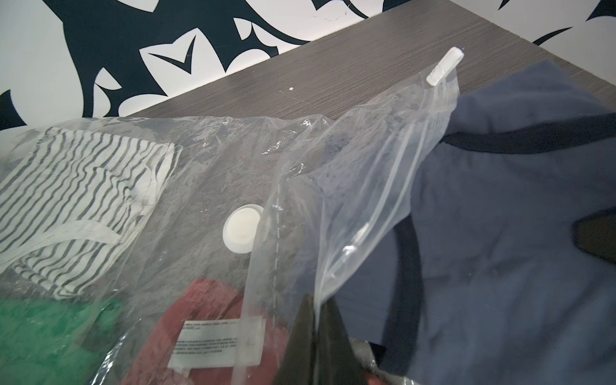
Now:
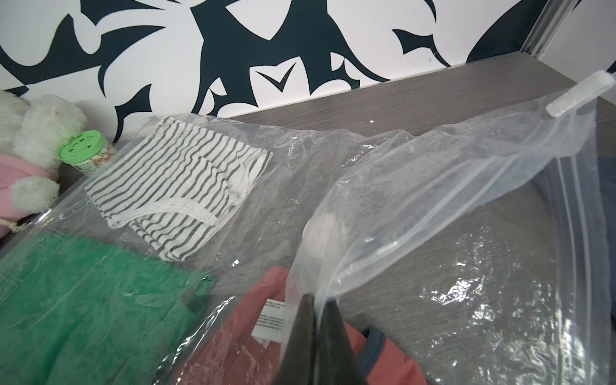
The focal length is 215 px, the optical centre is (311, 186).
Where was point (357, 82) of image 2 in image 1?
[275, 49]
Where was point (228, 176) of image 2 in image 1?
[133, 183]
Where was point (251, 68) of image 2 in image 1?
[142, 51]
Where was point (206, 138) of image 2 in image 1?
[102, 144]
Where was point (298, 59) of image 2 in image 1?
[197, 31]
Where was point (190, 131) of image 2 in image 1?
[81, 139]
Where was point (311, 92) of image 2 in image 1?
[225, 68]
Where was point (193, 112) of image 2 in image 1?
[86, 115]
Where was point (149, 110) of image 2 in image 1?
[22, 123]
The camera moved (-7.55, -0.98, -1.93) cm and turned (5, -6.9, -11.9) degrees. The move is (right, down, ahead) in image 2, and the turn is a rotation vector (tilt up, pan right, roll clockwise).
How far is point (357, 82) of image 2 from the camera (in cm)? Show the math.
In image 1: (275, 49)
Lens distortion: small, but non-square pixels can throw off triangulation
Depth by eye ≈ 50.4 cm
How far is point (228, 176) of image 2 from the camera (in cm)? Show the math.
In image 1: (133, 183)
Lens distortion: small
Without the rotation = (133, 183) rotated by (-5, 6.9, 11.9) degrees = (175, 170)
Shift in x = 175 - 228 = -53 px
Pixels from centre = 175 - 311 = -136 px
Depth = (focal length * move right - pixels from centre * move ahead) / shift = (215 * (-7.55) - (-136) * (-1.93)) / (-53) = (-1623.25 - 262.48) / (-53) = -1885.73 / (-53) = 35.6 cm
